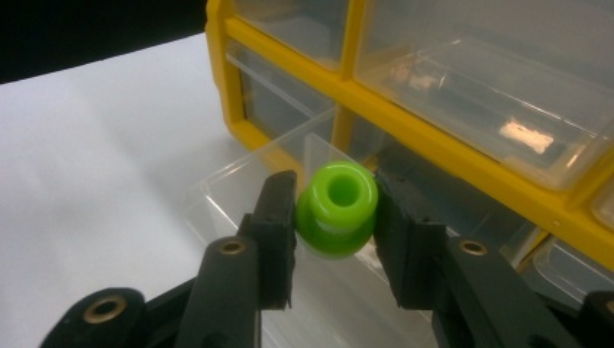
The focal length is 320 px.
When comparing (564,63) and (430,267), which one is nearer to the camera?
(430,267)

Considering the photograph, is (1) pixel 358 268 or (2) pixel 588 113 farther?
(1) pixel 358 268

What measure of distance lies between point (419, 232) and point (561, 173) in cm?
8.9

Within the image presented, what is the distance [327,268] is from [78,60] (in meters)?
0.427

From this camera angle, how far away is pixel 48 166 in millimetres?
284

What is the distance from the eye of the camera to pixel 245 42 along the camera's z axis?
232 mm

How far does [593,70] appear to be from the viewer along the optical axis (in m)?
0.103

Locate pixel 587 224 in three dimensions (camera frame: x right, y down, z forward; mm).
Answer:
(104, 19, 116)

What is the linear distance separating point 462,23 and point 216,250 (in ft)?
0.424

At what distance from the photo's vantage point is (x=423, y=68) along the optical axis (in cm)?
14.8

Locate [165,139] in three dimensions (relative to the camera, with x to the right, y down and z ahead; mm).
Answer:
(-142, -34, 317)

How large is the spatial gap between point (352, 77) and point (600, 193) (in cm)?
12.1

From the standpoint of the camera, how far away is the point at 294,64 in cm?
20.1

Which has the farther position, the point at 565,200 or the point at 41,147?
the point at 41,147

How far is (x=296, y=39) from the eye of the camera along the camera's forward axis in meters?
0.200

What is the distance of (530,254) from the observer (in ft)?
0.448

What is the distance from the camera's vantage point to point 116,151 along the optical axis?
0.302 metres
